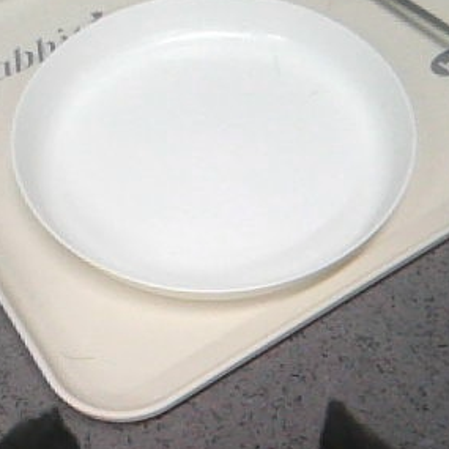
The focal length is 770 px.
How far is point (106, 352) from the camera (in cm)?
31.4
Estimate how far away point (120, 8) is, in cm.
42.4
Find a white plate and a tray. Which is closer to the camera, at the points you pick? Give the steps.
White plate: at (215, 144), depth ≈ 36.8 cm
Tray: at (123, 352), depth ≈ 31.3 cm
Depths: 31.3 < 36.8
Closer to the camera: tray
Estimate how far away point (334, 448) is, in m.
0.115
